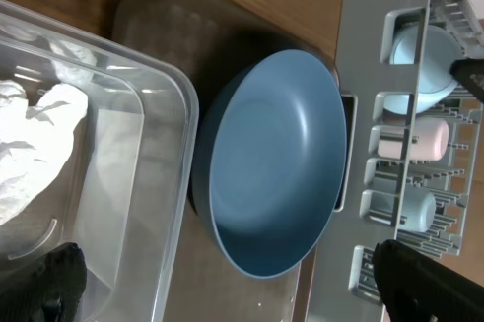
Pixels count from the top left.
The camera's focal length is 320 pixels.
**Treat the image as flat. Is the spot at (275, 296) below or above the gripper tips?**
below

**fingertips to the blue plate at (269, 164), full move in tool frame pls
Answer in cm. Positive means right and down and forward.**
[4.5, 9.5, 22.4]

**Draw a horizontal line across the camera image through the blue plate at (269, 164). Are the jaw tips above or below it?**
below

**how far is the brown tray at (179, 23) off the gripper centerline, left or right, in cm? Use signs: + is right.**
-3.5

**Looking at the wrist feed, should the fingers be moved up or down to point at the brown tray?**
up

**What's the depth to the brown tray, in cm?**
24.3

